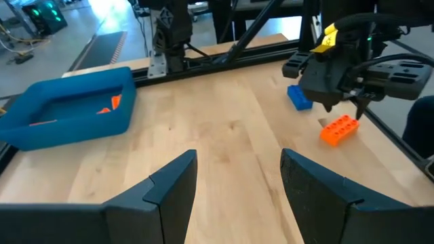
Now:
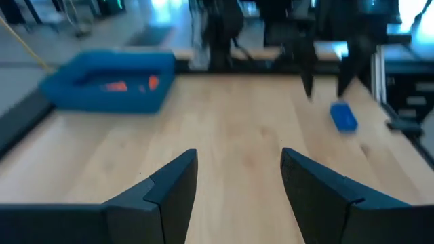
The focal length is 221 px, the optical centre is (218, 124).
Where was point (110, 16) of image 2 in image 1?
[50, 33]
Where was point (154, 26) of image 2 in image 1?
[103, 36]
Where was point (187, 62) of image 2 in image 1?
[145, 72]
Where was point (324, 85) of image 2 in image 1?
[278, 69]
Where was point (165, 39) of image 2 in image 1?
[118, 49]
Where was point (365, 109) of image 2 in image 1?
hidden
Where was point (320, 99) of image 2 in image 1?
[277, 84]
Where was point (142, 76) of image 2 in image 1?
[103, 95]
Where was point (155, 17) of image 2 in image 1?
[101, 26]
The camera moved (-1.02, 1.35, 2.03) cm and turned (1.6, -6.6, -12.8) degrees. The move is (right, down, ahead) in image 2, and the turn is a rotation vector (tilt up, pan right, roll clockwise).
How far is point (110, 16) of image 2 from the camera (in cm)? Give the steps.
Same point in image 1: (50, 33)
Lens distortion: small
Corrected for the turn = (50, 33) rotated by (-1.6, 6.6, 12.8) degrees = (110, 17)
Parallax in y = 17 − 16 = 1 px, too small to triangulate
Depth by eye ≈ 410.3 cm
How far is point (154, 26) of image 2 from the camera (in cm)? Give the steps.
Same point in image 1: (103, 36)
Lens distortion: small
Corrected for the turn = (103, 36) rotated by (-1.6, 6.6, 12.8) degrees = (155, 28)
Parallax in y = 28 − 26 = 2 px, too small to triangulate
Depth by eye ≈ 359.6 cm
